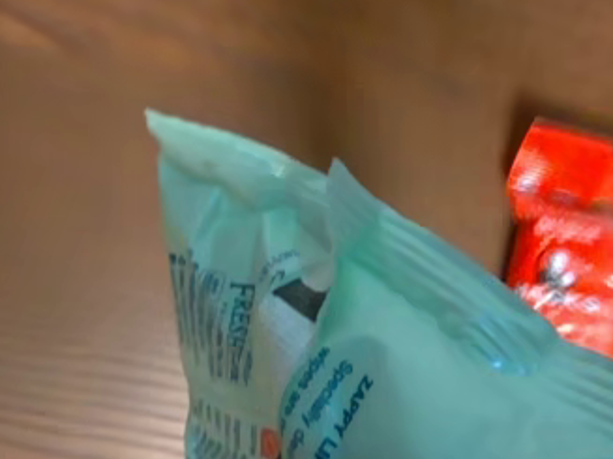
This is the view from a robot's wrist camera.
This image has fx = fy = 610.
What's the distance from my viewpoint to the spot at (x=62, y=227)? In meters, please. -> 0.271 meters
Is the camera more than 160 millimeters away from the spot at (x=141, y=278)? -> yes
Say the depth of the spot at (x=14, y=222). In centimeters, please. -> 27.1 centimeters
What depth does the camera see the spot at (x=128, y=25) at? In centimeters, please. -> 27.0 centimeters
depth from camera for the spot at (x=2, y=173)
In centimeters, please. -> 27.1 centimeters
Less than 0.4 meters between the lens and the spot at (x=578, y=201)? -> yes
